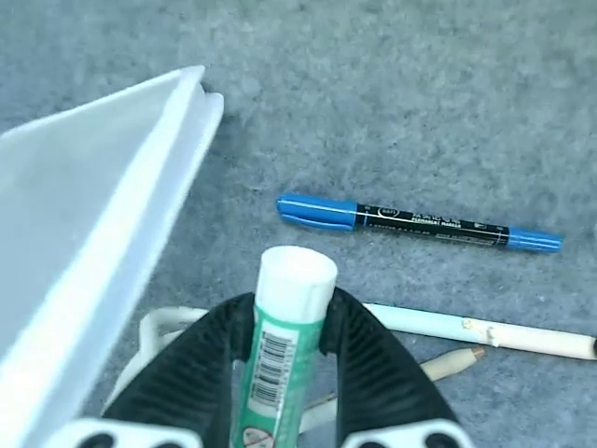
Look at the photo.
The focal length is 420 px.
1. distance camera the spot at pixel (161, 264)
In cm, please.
23.6
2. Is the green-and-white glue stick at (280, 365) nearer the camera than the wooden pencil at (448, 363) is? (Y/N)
Y.
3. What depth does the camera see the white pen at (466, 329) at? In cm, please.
21.3
